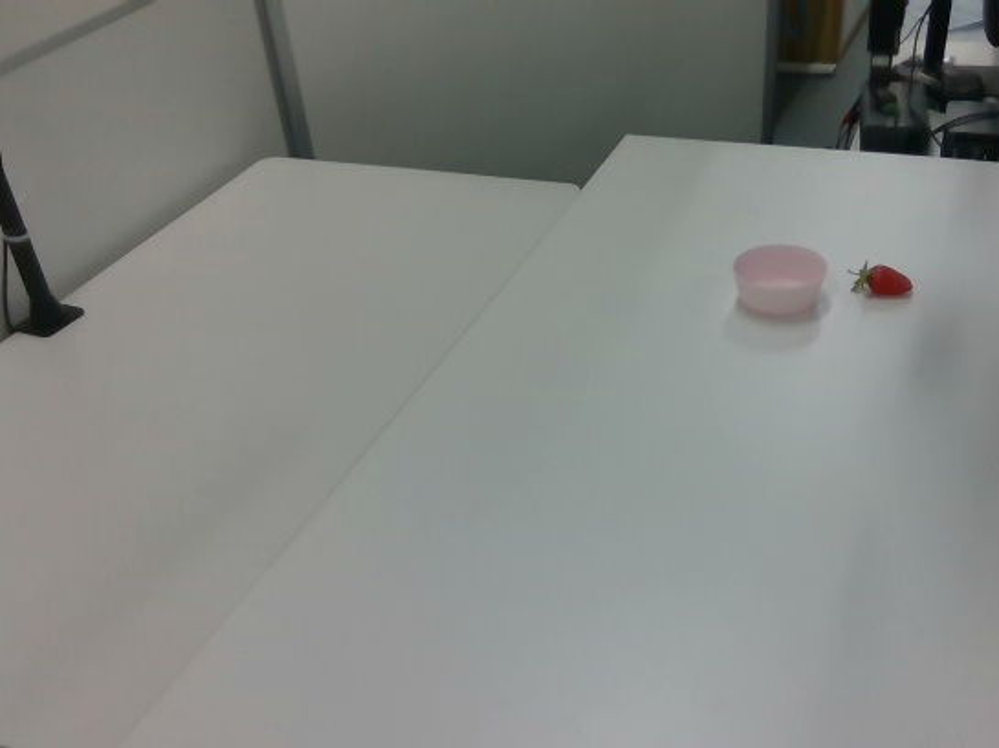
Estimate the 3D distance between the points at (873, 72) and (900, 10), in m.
0.065
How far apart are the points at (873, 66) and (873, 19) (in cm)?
5.6
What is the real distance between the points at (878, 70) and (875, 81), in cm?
1.2
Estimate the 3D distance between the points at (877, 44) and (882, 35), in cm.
11.9
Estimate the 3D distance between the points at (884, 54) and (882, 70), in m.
0.019
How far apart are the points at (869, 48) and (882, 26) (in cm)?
2.4
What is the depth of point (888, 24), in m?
1.125
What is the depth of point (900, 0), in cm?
115.0
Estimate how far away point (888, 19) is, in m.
1.122
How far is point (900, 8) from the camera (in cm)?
115.0
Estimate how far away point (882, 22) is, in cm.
112.6
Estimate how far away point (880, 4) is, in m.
1.118
